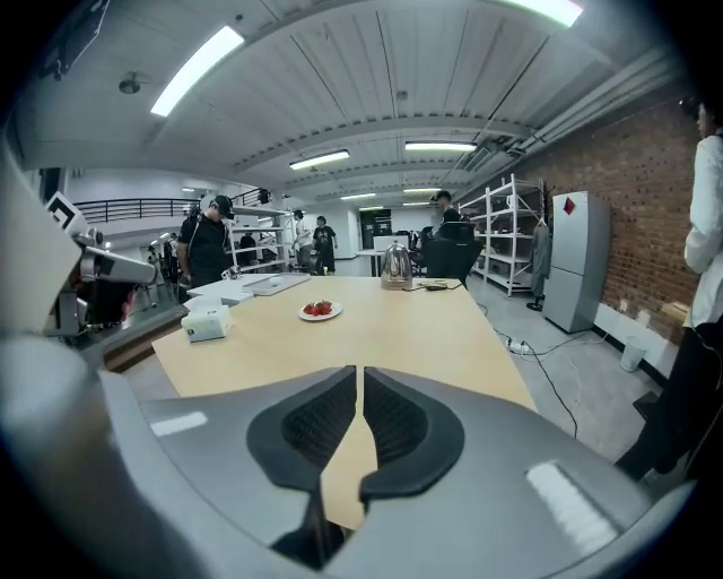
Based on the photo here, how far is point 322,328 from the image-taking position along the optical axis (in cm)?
48.5

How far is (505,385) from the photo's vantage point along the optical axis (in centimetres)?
22.0

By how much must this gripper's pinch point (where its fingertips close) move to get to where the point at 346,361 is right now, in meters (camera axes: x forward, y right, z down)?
(0.238, -0.028, 0.114)

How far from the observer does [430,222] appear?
15.512 ft

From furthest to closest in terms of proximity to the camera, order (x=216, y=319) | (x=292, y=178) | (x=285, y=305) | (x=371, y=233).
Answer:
1. (x=371, y=233)
2. (x=292, y=178)
3. (x=285, y=305)
4. (x=216, y=319)

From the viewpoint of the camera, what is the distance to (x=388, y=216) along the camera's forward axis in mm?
4962

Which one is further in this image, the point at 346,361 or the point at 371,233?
the point at 371,233

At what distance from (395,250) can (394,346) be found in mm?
499

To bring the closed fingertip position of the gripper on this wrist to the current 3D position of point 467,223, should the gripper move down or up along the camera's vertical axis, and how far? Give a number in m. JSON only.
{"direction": "up", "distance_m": 0.509}

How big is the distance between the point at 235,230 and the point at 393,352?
3537mm

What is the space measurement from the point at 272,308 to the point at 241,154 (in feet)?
11.818

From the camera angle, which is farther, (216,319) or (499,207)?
(499,207)

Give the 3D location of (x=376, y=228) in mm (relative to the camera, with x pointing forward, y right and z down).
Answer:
(5135, 441, -1683)

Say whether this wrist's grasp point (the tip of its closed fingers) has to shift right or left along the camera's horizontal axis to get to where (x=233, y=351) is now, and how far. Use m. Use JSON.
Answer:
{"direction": "left", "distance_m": 0.334}

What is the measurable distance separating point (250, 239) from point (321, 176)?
2.494 metres

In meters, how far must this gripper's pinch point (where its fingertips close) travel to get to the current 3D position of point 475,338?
0.397

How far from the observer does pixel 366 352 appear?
370 mm

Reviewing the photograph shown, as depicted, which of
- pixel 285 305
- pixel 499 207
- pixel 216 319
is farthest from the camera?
pixel 499 207

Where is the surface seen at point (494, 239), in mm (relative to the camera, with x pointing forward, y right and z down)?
(3375, 3108, -1040)

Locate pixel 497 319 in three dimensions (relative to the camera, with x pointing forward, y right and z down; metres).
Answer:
(1.781, 1.687, 0.453)

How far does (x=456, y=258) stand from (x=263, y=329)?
1368mm

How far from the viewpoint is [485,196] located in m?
2.865

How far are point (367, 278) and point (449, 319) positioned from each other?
0.615 meters

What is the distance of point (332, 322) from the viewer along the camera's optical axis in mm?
518

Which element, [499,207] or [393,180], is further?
[393,180]

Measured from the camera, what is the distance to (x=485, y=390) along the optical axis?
0.729 feet

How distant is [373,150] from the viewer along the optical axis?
3055 millimetres
